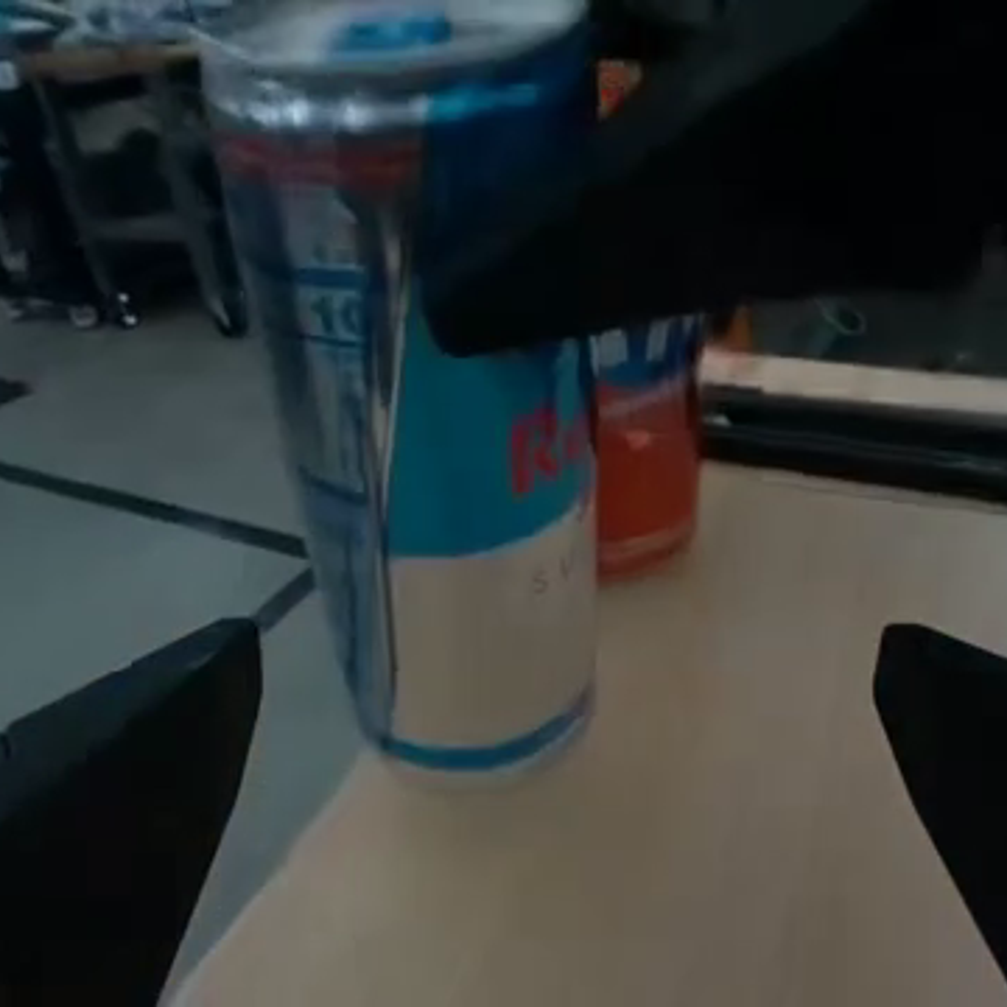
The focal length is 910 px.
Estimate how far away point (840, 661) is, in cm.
22.9
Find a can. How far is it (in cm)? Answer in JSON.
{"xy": [393, 110], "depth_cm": 10.5}
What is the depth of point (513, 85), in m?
0.108
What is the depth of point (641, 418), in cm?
24.0
